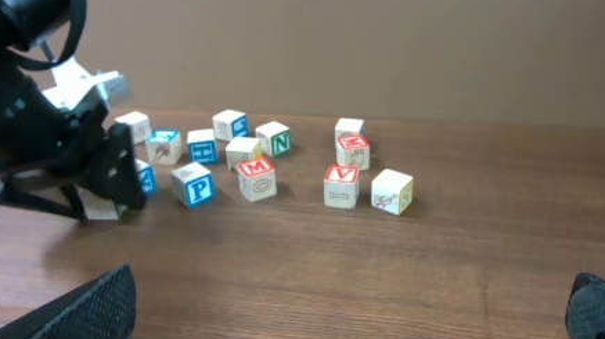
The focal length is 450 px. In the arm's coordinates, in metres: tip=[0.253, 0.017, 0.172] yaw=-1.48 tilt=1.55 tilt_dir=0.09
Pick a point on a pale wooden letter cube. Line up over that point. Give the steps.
Pale wooden letter cube: at (391, 184)
Spot straight below the gripper: below the image
Gap right in the image ≈ 0.035 m
Gap up in the image ≈ 0.293 m
Image right, in the arm's axes = (cos(yaw), sin(yaw)) = (cos(-1.48), sin(-1.48)) = (0.091, -0.996)
Image up, in the arm's axes = (-sin(yaw), cos(yaw)) = (0.996, 0.091)
Move = gap right · image right + gap up · image up = 0.035 · (0.091, -0.996) + 0.293 · (0.996, 0.091) = (0.295, -0.008) m
Target = tip + move = (0.253, 0.017) + (0.295, -0.008) = (0.548, 0.009) m
Length of the move = √(0.295² + (-0.008)²) = 0.295 m
Lined up already (within 0.02 m)? 0.295 ≥ 0.02, so no
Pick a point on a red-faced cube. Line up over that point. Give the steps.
Red-faced cube: at (353, 150)
Spot straight below the gripper: below the image
Gap right in the image ≈ -0.001 m
Gap up in the image ≈ 0.365 m
Image right, in the arm's axes = (cos(yaw), sin(yaw)) = (cos(-1.48), sin(-1.48)) = (0.091, -0.996)
Image up, in the arm's axes = (-sin(yaw), cos(yaw)) = (0.996, 0.091)
Move = gap right · image right + gap up · image up = -0.001 · (0.091, -0.996) + 0.365 · (0.996, 0.091) = (0.363, 0.034) m
Target = tip + move = (0.253, 0.017) + (0.363, 0.034) = (0.616, 0.051) m
Length of the move = √(0.363² + 0.034²) = 0.365 m
Lined up already (within 0.02 m)? 0.365 ≥ 0.02, so no
